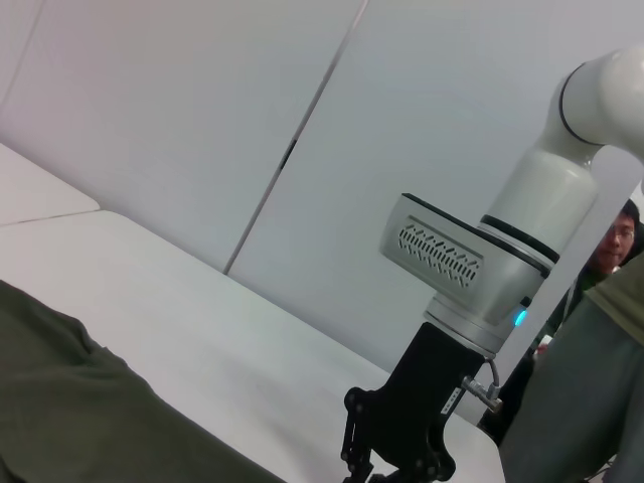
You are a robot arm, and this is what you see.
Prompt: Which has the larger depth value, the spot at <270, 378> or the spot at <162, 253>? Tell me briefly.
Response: The spot at <162, 253>, by depth.

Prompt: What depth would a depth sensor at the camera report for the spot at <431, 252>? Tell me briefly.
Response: 425 mm.

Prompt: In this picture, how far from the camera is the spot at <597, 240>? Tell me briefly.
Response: Roughly 732 mm from the viewpoint.

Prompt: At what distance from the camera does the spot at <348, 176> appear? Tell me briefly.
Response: Roughly 771 mm.

